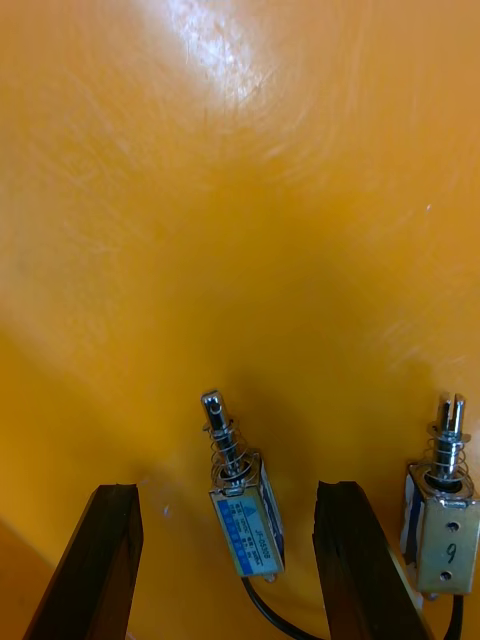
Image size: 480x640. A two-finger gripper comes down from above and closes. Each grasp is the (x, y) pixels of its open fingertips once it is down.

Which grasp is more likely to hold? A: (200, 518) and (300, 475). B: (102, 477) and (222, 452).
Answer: A

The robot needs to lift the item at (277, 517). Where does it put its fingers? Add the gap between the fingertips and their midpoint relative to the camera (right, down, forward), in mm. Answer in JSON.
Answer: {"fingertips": [[181, 490], [306, 464]], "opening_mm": 37, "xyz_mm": [3, 47, 110]}

